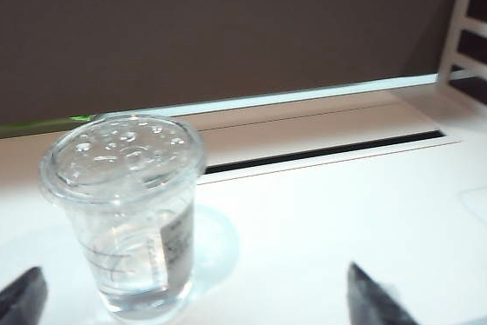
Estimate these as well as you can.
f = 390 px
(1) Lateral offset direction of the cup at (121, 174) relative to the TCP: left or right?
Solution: Left.
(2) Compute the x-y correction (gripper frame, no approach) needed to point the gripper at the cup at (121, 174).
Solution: Left 5.7 cm, down 5.9 cm.
